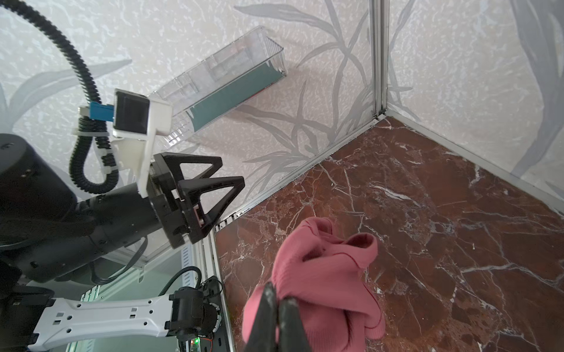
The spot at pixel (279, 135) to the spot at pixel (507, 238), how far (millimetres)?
566
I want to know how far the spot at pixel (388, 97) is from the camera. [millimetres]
678
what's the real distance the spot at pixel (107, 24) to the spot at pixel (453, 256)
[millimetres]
789
